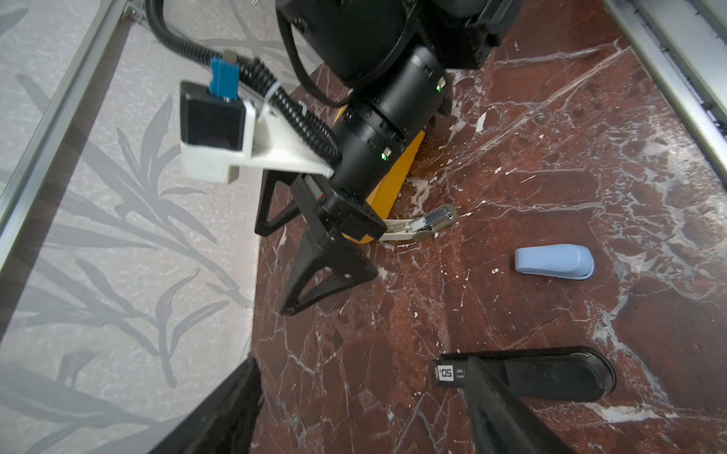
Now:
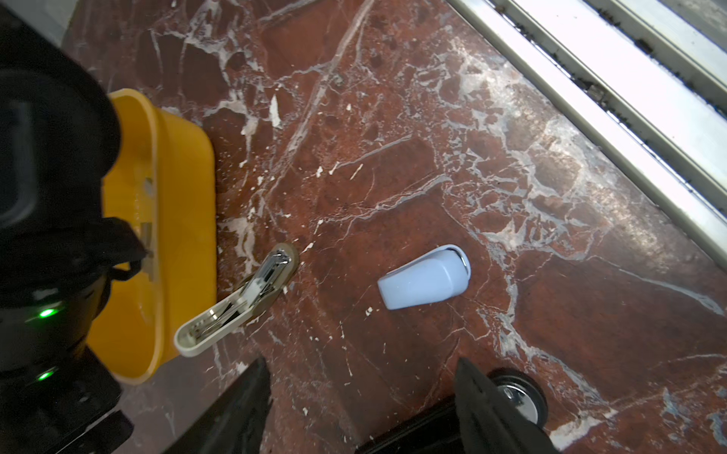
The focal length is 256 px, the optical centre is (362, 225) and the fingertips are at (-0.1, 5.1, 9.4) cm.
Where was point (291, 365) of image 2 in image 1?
[418, 282]
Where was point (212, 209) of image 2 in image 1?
[408, 167]
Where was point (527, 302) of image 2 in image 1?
[631, 312]
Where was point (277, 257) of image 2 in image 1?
[444, 211]
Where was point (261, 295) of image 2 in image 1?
[422, 228]
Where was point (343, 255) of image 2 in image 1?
[491, 228]
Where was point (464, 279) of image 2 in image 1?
[589, 269]
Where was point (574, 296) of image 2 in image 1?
[677, 322]
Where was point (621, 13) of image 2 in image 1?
out of view
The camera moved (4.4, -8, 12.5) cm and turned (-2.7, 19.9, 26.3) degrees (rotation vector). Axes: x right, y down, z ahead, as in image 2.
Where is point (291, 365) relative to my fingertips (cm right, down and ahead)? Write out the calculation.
In image 1: (418, 282)
Lens distortion: small
With the camera's turn undone = (418, 282) rotated by (2.7, -19.9, -26.3) degrees = (347, 259)
Parallax in y = 259 - 365 = -106 px
Pixels from centre = 259 - 225 = 34 px
Depth = (focal length × move down - pixels from centre × move ahead) / parallax = (256 × (-8) - 34 × 12.5) / (-106) = (-2048 - 425) / (-106) = -2473 / (-106) = 23.3 cm
Right of the camera ≈ -6.5 cm
Down from the camera ≈ 11.9 cm
From the fingertips = (right, down, depth) - fingertips = (-6.5, 11.9, 23.3) - (-0.1, 5.1, 9.4) = (-6.4, 6.8, 13.9) cm
Would the fingertips close on that exact spot? no
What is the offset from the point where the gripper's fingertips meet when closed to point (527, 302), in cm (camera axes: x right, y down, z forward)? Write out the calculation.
In image 1: (631, 312)
Lens distortion: small
With the camera's turn undone = (631, 312) rotated by (2.7, -19.9, -26.3) degrees = (496, 200)
Parallax in y = 200 - 302 = -102 px
Pixels from centre = 200 - 225 = -25 px
Depth = (focal length × move down - pixels from centre × move ahead) / parallax = (256 × (-8) - (-25) × 12.5) / (-102) = (-2048 - (-312.5)) / (-102) = -1735.5 / (-102) = 17.0 cm
Right of the camera ≈ 11.0 cm
Down from the camera ≈ 4.8 cm
From the fingertips = (right, down, depth) - fingertips = (11.0, 4.8, 17.0) - (-0.1, 5.1, 9.4) = (11.1, -0.3, 7.6) cm
Would the fingertips close on that exact spot? no
